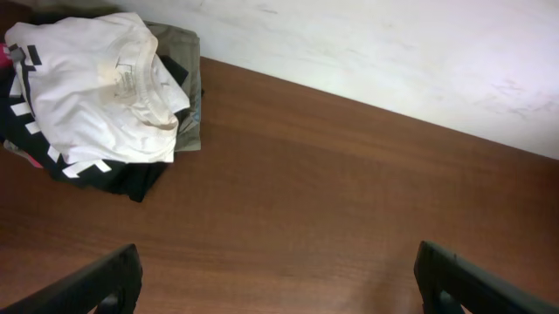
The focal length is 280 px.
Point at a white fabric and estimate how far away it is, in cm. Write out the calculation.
Position in the image: (107, 96)
Opposite edges: (92, 19), (105, 158)
Size in the image = sqrt((105 - 92)^2 + (158 - 19)^2) = 140 px
True size ≈ 20.4 cm
Depth = focal length * true size / size in the image = 280 * 20.4 / 140 = 40.8 cm
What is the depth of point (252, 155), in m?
0.58
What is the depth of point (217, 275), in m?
0.49
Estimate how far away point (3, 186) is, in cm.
43.5
